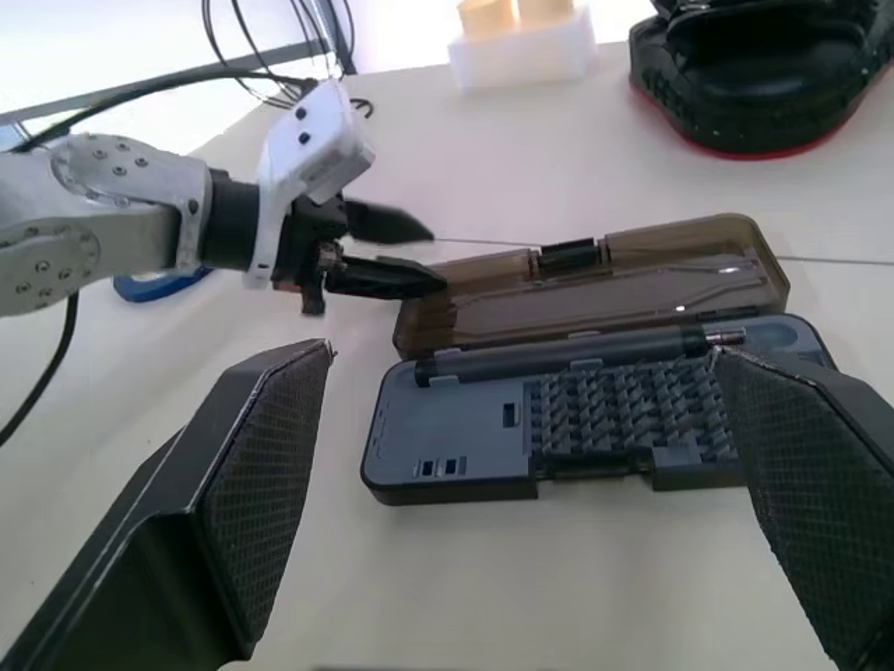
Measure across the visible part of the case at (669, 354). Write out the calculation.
Actual span ≈ 20.5 cm
Endpoints: (386, 375), (822, 343)
Apparent span = √((822 - 386)² + (375 - 343)²) = 437 px
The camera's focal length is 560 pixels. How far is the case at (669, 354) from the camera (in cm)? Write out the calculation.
Depth = focal length × actual span / apparent span = 560 × 20.5 / 437 = 26.3 cm
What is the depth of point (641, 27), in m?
0.473
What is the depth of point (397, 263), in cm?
33.2
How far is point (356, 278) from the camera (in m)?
0.319
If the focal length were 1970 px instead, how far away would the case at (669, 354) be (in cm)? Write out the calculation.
Depth = focal length × actual span / apparent span = 1970 × 20.5 / 437 = 92.4 cm
